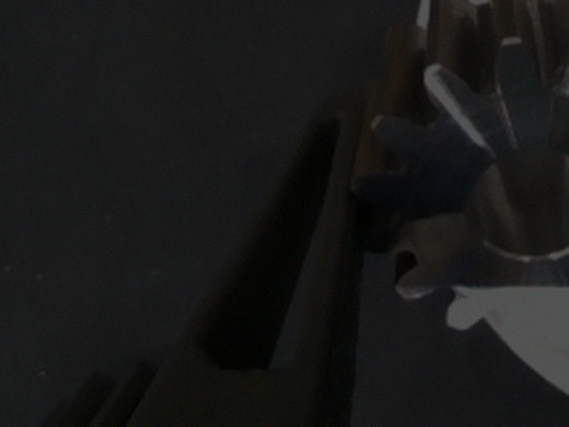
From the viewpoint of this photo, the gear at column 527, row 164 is 95 mm away.
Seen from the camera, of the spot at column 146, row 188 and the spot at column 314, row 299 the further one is the spot at column 146, row 188.
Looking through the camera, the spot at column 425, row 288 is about 102 mm away.
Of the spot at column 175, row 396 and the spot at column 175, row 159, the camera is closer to the spot at column 175, row 396.
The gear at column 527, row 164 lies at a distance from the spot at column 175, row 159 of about 86 mm.
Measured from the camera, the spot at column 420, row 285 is 102 mm away.
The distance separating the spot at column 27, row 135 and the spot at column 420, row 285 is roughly 97 mm.
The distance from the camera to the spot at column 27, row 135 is 171 mm.
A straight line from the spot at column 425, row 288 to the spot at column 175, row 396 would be 36 mm long.
